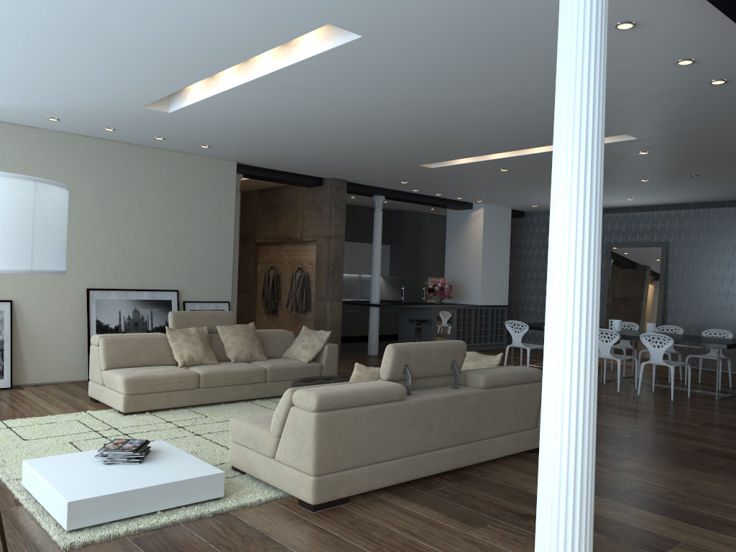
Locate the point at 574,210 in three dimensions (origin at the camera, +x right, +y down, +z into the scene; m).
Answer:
(0.66, -0.21, 2.04)

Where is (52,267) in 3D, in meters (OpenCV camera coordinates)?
(-1.25, -0.03, 2.52)

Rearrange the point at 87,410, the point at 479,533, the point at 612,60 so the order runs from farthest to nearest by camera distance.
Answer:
the point at 87,410 > the point at 612,60 > the point at 479,533

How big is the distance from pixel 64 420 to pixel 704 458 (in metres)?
5.53

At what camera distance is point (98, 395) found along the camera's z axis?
6425mm

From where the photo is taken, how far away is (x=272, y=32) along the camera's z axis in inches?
167

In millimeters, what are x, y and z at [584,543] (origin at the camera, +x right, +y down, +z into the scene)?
(692, 852, 2035)

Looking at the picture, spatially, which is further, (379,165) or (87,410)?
(379,165)

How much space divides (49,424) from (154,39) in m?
3.37

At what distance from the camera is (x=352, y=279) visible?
1462 centimetres

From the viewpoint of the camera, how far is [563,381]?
204 cm

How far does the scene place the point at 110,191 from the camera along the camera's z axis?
7980 millimetres

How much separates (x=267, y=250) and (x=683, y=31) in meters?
8.93

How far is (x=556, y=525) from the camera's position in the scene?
6.69 feet

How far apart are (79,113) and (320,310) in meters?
4.99

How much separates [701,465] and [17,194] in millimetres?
5138

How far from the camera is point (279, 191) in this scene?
37.7 ft

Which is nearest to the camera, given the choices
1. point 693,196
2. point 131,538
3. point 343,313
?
point 131,538

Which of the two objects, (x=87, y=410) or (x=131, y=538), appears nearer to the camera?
(x=131, y=538)

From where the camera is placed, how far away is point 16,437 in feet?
16.6

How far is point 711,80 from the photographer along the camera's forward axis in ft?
16.0

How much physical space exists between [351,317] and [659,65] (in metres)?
9.66

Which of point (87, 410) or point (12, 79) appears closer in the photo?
point (12, 79)
